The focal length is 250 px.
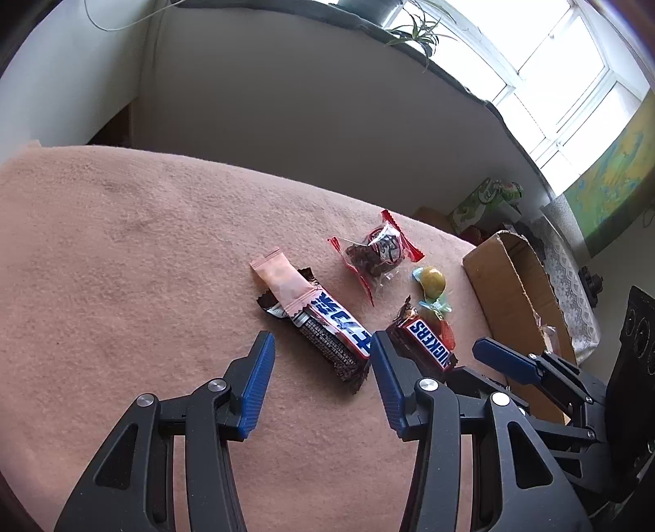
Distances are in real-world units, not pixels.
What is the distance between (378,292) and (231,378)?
140mm

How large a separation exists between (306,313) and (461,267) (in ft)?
0.753

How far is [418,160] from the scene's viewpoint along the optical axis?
0.678m

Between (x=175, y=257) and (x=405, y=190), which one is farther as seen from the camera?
(x=405, y=190)

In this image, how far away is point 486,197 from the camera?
741mm

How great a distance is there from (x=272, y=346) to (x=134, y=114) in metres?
0.731

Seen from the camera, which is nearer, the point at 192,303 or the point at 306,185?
the point at 192,303

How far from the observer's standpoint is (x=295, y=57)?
401 mm

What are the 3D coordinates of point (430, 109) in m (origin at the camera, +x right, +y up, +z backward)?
(0.286, 0.436, -0.523)

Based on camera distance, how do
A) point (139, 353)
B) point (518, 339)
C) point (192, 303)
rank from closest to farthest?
point (139, 353)
point (192, 303)
point (518, 339)

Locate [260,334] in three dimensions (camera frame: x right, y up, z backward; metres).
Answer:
(-0.030, -0.030, -0.115)

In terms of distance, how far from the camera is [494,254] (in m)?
0.236

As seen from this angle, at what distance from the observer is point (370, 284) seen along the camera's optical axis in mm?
182

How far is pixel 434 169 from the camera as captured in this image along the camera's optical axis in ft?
2.328

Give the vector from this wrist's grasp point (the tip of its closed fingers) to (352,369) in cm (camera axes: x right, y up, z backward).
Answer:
(1.8, -2.3, -1.0)

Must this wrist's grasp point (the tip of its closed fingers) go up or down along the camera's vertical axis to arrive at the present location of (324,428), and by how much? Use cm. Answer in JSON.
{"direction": "down", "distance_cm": 5.6}

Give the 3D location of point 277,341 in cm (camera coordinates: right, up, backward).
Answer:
(-2.7, -4.1, -14.4)

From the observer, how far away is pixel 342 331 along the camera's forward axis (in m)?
0.143

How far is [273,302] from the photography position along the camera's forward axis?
0.481ft

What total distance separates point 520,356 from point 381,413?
0.348 ft

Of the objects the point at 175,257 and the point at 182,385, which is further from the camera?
the point at 175,257

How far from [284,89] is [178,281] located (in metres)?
0.548

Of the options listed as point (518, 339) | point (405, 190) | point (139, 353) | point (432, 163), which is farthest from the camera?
point (405, 190)

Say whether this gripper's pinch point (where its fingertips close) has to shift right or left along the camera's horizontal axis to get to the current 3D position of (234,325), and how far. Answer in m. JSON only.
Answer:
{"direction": "left", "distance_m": 0.051}

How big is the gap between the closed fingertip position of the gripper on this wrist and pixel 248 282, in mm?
60

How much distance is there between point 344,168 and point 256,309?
0.650m

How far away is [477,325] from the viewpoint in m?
0.237
